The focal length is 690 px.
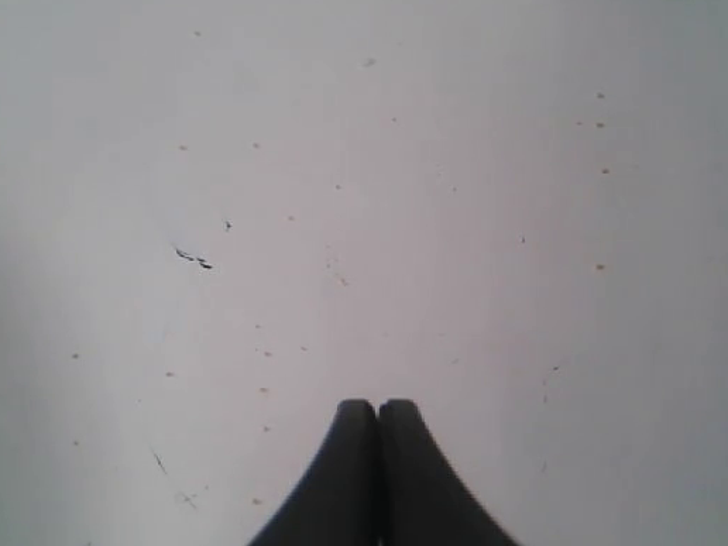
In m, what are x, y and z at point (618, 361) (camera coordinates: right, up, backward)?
(0.086, -0.030, -0.235)

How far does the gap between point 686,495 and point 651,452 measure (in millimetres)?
17

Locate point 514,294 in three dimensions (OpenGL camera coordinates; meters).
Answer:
(0.052, -0.007, -0.239)

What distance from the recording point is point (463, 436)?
0.23 meters

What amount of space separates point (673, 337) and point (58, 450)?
0.687ft

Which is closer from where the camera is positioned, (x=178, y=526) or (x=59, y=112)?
(x=178, y=526)

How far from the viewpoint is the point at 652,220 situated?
0.24 m

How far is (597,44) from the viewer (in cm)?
25.2

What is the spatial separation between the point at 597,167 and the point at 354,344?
10.6cm

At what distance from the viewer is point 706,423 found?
23.1cm

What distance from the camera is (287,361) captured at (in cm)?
23.7

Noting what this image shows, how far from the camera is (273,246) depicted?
0.24 m

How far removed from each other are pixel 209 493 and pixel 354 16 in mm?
175

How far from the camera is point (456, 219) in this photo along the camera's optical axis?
24.3 cm

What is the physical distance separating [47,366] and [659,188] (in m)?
0.22

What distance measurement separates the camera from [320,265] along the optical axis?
9.52 inches

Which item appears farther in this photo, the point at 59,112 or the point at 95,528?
the point at 59,112

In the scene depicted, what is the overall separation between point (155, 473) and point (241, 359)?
46 millimetres

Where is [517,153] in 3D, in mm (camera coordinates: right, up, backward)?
(54, 43, -247)

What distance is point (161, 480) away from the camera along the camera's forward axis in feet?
0.76
